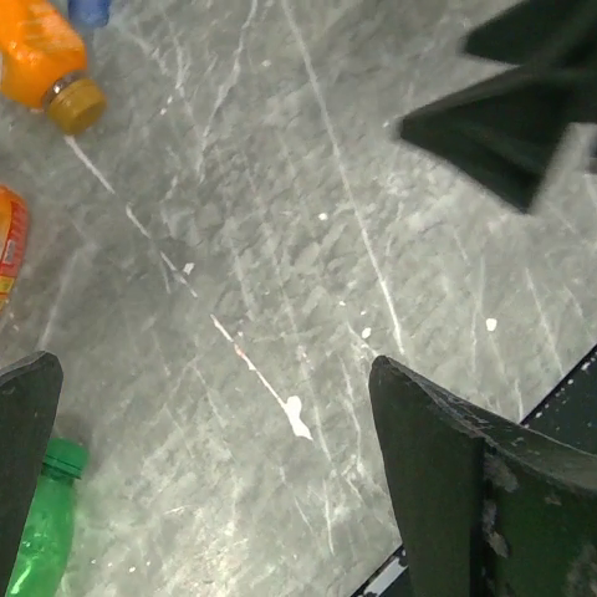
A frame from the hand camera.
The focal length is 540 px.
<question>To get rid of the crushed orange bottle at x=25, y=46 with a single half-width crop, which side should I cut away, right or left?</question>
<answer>left</answer>
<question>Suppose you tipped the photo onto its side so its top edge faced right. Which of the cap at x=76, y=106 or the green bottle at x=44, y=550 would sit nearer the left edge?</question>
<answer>the green bottle</answer>
